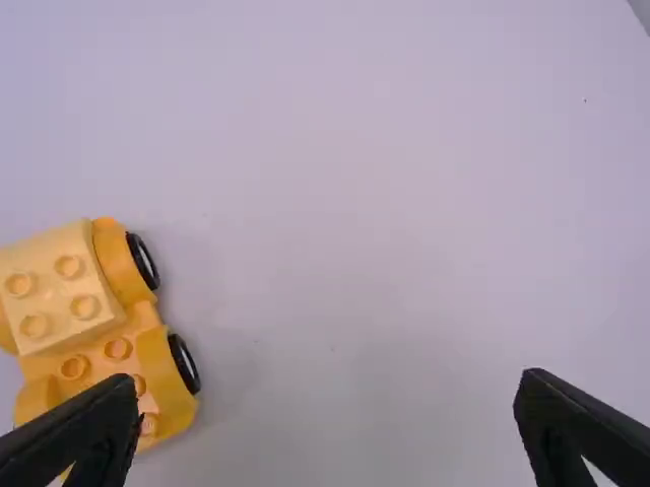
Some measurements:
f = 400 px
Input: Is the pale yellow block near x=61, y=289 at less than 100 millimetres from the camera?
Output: No.
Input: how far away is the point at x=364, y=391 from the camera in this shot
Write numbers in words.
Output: One hundred eighty-nine millimetres.
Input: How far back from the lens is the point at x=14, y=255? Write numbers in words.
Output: One hundred forty-six millimetres.
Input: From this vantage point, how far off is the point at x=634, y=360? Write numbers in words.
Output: Two hundred eighteen millimetres.
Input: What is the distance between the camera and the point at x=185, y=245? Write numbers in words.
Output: One hundred ninety-three millimetres.
